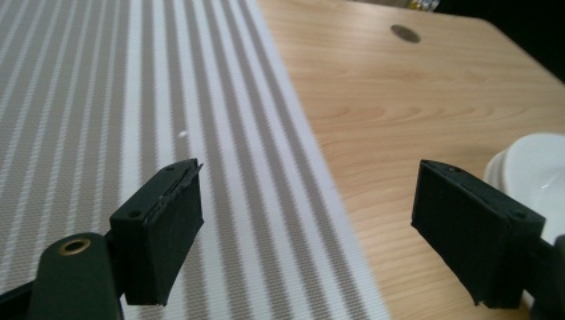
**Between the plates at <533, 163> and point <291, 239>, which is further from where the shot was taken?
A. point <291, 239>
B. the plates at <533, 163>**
B.

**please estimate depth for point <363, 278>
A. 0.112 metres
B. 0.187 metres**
B.

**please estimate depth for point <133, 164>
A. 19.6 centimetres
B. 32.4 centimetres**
A.

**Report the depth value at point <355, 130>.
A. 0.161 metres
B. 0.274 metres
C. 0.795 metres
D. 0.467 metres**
B.

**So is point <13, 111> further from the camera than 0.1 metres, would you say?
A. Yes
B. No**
A.

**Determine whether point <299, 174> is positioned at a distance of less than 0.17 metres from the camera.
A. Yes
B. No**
B.

